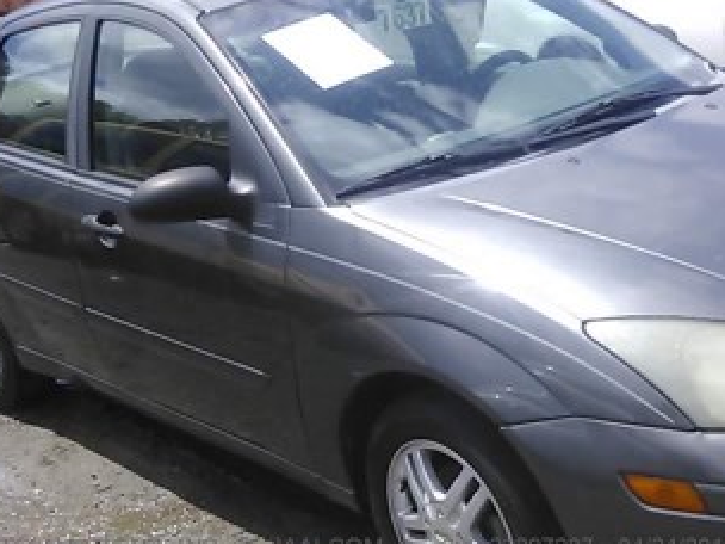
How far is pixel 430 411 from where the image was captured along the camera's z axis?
3097 mm

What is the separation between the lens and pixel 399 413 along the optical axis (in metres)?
3.20

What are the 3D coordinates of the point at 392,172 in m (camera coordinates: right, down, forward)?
(0.08, -0.25, 3.48)

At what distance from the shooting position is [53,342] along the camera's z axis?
4.76 meters

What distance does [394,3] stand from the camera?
13.2 feet

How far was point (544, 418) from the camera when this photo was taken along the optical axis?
2802 mm

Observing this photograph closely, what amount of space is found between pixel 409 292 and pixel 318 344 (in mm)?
364

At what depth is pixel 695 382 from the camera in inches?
106

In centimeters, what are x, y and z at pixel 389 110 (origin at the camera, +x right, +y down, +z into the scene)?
(7, -43, 366)

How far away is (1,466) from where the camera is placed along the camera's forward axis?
510cm

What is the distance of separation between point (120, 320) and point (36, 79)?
3.36 ft

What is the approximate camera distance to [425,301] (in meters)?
3.06

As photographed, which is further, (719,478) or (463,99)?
(463,99)

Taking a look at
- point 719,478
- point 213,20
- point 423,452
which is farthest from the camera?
point 213,20

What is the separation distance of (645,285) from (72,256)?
213 cm

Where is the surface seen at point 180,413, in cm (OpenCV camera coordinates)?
(-55, 43, 414)

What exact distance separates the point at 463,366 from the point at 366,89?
1.05 m

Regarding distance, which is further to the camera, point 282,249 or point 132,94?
point 132,94

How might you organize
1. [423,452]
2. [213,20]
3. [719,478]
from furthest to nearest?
[213,20], [423,452], [719,478]

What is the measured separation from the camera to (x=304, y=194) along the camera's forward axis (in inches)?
136

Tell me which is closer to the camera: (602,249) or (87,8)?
(602,249)

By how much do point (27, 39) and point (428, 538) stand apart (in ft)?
8.37

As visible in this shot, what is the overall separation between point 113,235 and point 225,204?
0.69 meters
